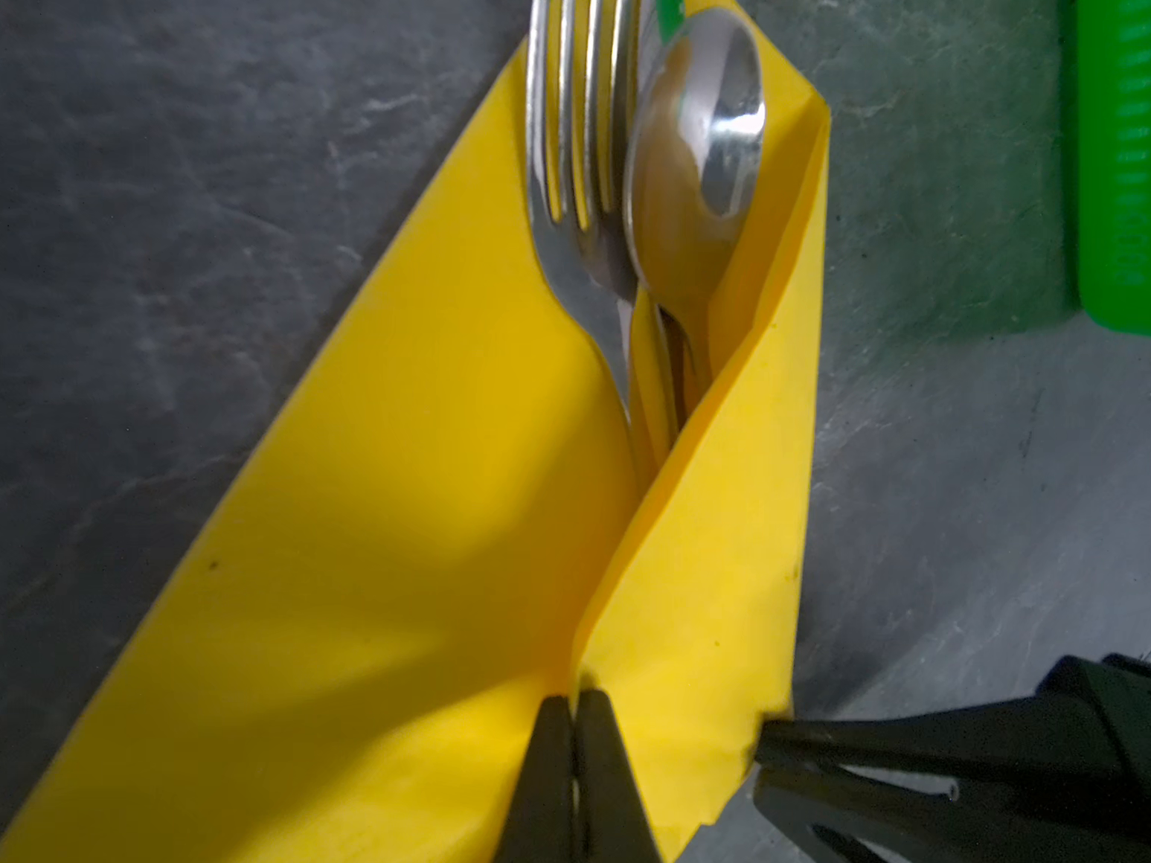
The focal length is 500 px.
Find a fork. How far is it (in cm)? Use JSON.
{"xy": [577, 225], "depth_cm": 9.6}
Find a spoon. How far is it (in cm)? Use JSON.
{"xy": [696, 140], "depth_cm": 8.7}
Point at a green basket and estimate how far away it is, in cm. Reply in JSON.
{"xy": [1137, 181], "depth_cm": 17.3}
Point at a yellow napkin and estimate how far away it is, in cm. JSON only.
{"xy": [438, 559], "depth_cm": 9.6}
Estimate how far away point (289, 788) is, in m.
0.090
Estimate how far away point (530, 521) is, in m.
0.104
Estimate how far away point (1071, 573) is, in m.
0.286
